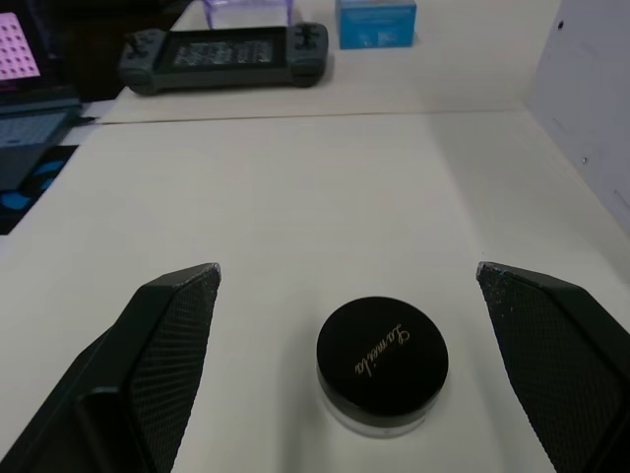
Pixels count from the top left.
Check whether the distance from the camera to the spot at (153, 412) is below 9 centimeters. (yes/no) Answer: yes
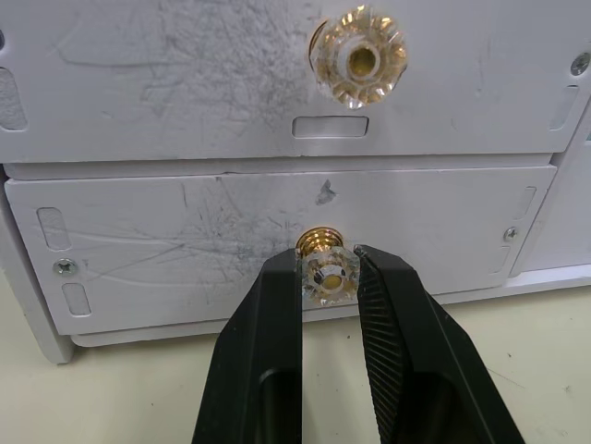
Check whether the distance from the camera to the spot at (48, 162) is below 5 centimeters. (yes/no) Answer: no
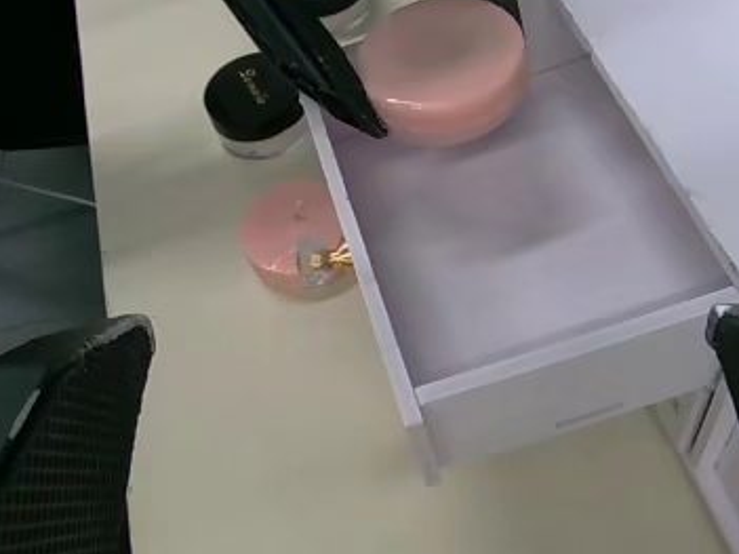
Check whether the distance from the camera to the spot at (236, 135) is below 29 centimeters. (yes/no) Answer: no
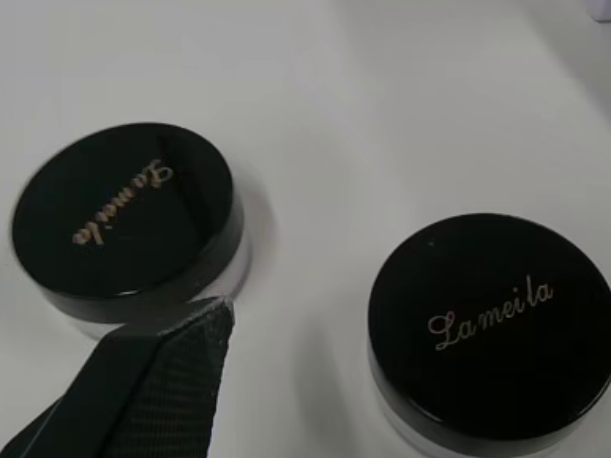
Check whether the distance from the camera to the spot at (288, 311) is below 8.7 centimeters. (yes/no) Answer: no
